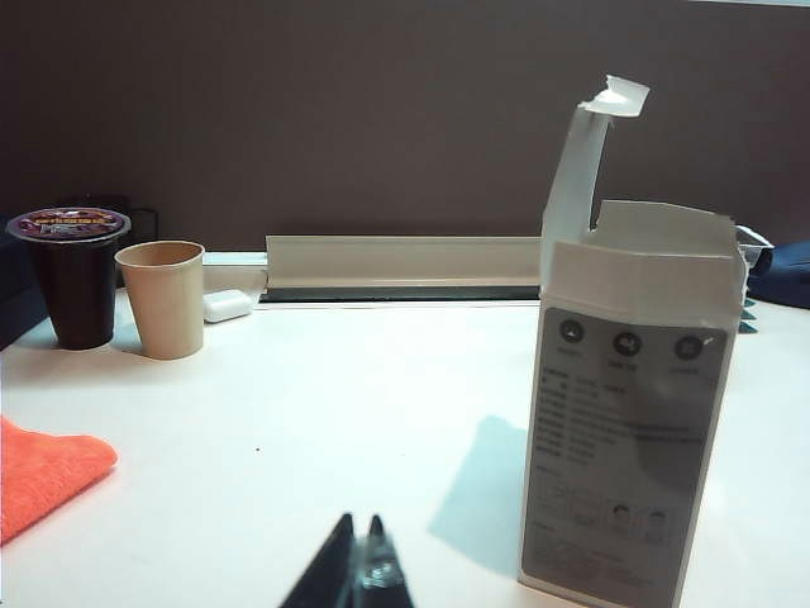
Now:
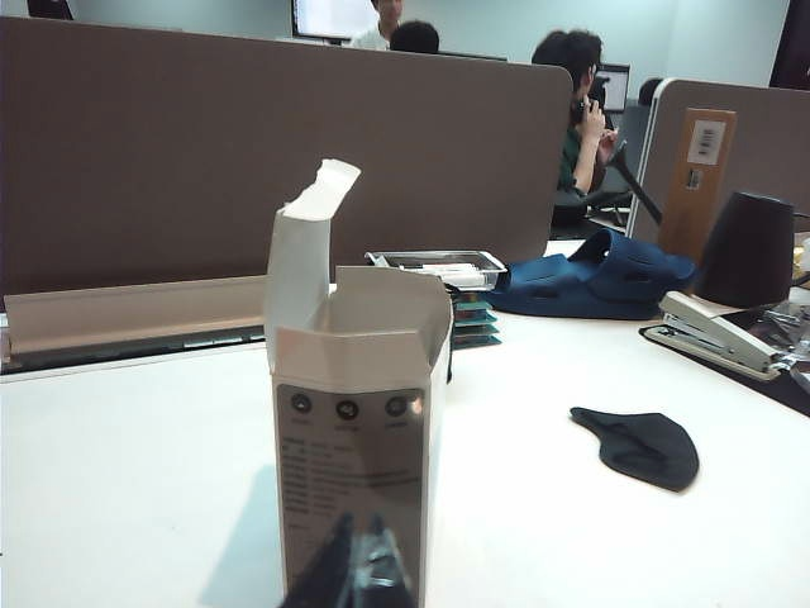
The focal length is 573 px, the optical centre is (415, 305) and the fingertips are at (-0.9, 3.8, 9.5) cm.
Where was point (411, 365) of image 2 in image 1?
[718, 299]
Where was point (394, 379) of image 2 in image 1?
[692, 314]
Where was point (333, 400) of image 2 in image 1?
[612, 331]
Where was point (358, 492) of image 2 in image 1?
[625, 442]
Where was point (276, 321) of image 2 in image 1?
[554, 236]
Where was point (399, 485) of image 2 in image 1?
[675, 444]
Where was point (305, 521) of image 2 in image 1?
[556, 465]
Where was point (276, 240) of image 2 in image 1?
[571, 139]
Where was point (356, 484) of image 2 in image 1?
[623, 433]
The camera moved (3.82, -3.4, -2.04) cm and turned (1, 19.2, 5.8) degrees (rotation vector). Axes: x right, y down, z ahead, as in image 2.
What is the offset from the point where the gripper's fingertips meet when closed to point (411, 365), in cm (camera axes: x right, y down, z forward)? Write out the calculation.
Match in image 1: (718, 299)
Lens distortion: small
Without the rotation = (718, 299) rotated by (-1, -19.2, -5.8) degrees = (501, 291)
Shift in x = 501 - 411 = 90 px
Pixels from centre = 501 - 415 = 86 px
Depth = (focal length * move right - pixels from centre * move ahead) / shift = (573 * 3.82 - 86 * (-2.04)) / 90 = (2188.86 - (-175.44)) / 90 = 2364.3 / 90 = 26.3 cm
Right of the camera = (x - centre x) * depth / focal length = (411 - 415) * 26.3 / 573 = -0.2 cm
Down from the camera = (y - centre y) * depth / focal length = (365 - 305) * 26.3 / 573 = 2.8 cm
Offset = (right, down, depth) - fingertips = (-0.2, 2.8, 26.3) - (-0.9, 3.8, 9.5) = (0.7, -1.0, 16.8) cm
Would closing now pinch that exact spot? no
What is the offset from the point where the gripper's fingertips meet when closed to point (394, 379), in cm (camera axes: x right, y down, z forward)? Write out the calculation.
Match in image 1: (692, 314)
Lens distortion: small
Without the rotation = (692, 314) rotated by (-1, -19.2, -5.8) degrees = (482, 307)
Shift in x = 482 - 394 = 88 px
Pixels from centre = 482 - 415 = 67 px
Depth = (focal length * move right - pixels from centre * move ahead) / shift = (573 * 3.82 - 67 * (-2.04)) / 88 = (2188.86 - (-136.68)) / 88 = 2325.54 / 88 = 26.4 cm
Right of the camera = (x - centre x) * depth / focal length = (394 - 415) * 26.4 / 573 = -1.0 cm
Down from the camera = (y - centre y) * depth / focal length = (379 - 305) * 26.4 / 573 = 3.4 cm
Offset = (right, down, depth) - fingertips = (-1.0, 3.4, 26.4) - (-0.9, 3.8, 9.5) = (-0.1, -0.4, 16.9) cm
Would closing now pinch that exact spot? no
